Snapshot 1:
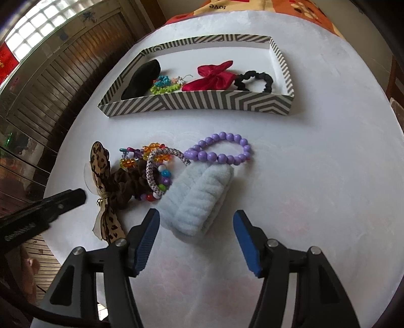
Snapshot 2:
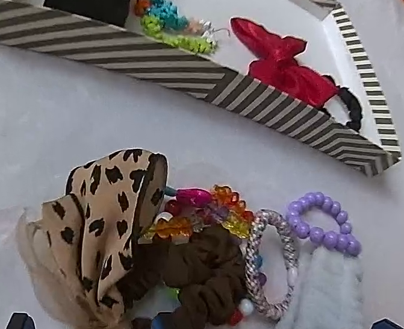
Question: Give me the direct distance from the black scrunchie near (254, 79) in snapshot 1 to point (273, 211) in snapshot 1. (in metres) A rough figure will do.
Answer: 0.20 metres

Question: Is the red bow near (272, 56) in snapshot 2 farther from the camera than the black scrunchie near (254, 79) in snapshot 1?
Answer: yes

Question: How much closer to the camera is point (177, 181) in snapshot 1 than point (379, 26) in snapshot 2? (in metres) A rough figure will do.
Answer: 0.35 metres

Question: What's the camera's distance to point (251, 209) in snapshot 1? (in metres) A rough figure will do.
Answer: 0.15 metres

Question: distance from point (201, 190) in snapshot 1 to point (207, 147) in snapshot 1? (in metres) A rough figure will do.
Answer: 0.07 metres

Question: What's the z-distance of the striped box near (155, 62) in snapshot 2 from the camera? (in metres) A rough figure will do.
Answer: 0.21 metres

